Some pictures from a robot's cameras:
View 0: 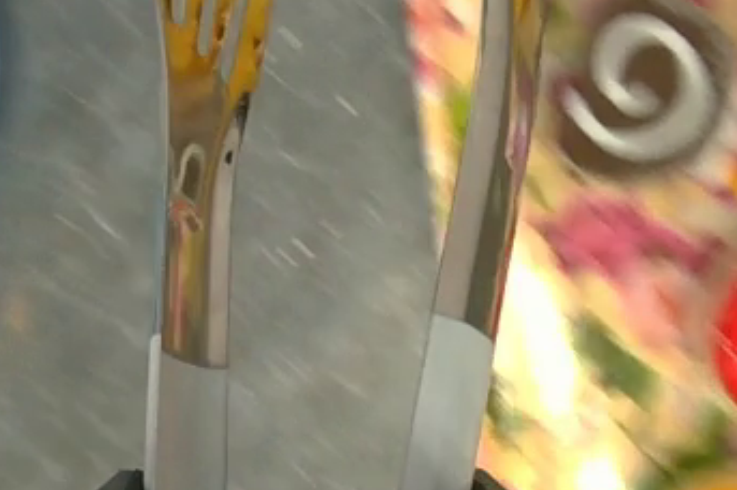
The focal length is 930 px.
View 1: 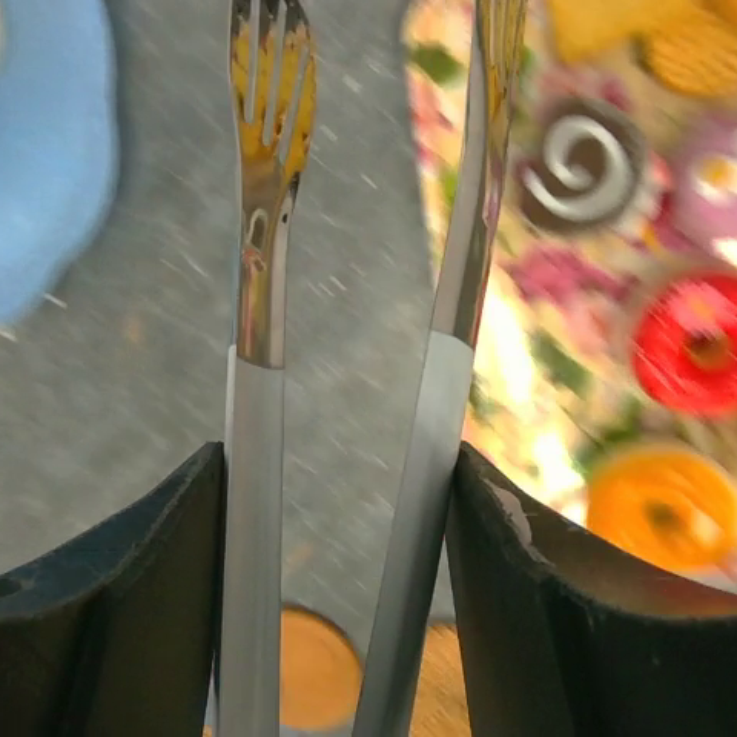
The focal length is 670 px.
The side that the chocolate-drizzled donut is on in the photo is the right.
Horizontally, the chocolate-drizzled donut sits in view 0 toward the right.
